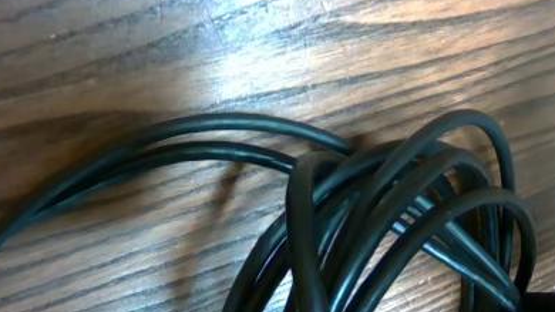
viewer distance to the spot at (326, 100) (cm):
12.5
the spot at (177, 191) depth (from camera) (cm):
11.8
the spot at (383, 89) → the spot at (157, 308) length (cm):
8.5
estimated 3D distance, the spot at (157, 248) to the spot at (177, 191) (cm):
1.6
